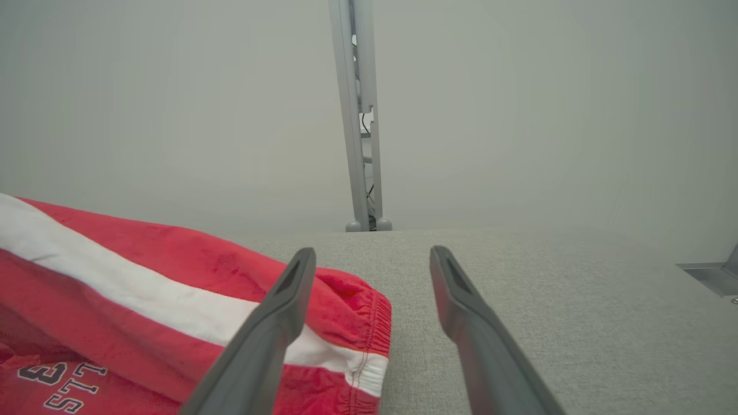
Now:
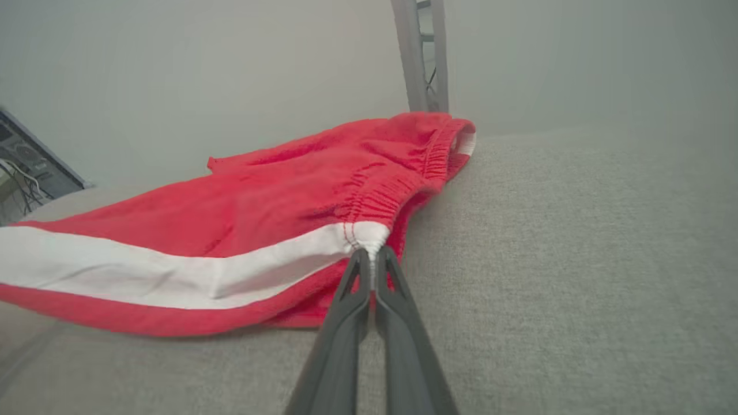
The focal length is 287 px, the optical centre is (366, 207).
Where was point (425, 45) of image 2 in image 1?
[366, 166]
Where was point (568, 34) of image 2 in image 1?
[457, 168]
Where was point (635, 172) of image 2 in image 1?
[481, 248]
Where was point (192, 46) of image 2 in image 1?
[178, 141]
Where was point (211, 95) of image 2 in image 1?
[182, 181]
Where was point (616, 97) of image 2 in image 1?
[493, 210]
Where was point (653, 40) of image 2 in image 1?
[509, 176]
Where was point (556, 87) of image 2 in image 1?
[454, 201]
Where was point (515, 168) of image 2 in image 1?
[418, 245]
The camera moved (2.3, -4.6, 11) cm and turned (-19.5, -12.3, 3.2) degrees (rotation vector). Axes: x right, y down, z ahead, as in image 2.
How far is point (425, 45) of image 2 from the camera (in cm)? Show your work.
Same point in image 1: (366, 166)
Lens distortion: small
With the camera's turn undone = (366, 166) rotated by (19.5, 12.3, -3.2) degrees = (427, 52)
Parallax in y = 52 - 45 = 7 px, too small to triangulate
Depth by eye ~ 45.9 cm
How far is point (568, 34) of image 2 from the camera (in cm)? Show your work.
Same point in image 1: (457, 168)
Lens distortion: too large to triangulate
Depth by eye ~ 40.1 cm
